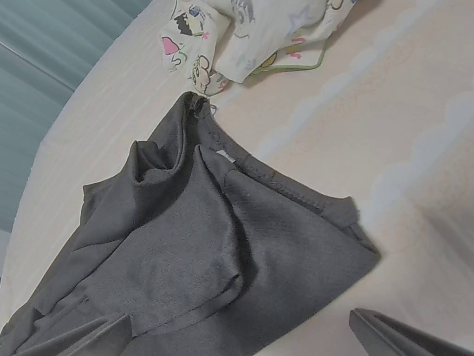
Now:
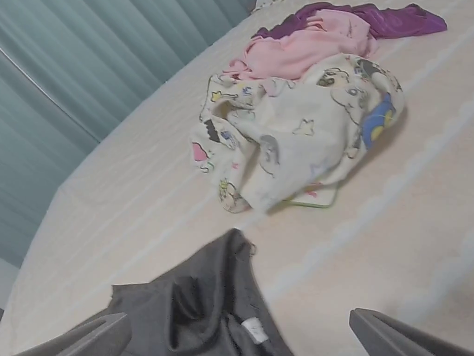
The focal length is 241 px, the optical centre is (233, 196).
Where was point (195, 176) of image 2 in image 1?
[170, 78]
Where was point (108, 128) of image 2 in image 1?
[83, 75]
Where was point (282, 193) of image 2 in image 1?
[260, 53]
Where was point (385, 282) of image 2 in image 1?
[391, 124]
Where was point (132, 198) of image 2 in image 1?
[107, 120]
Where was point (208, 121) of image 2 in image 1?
[178, 17]
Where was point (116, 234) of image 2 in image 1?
[93, 157]
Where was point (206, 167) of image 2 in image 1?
[178, 58]
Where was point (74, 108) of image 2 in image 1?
[44, 59]
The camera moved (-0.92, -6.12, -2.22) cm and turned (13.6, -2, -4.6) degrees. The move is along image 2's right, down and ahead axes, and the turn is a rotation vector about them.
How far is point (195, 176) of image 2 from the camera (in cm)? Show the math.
Same point in image 1: (170, 78)
Lens distortion: too large to triangulate
Depth ≈ 36.1 cm
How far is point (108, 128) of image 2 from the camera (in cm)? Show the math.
Same point in image 1: (83, 75)
Lens distortion: too large to triangulate
Depth ≈ 150.1 cm
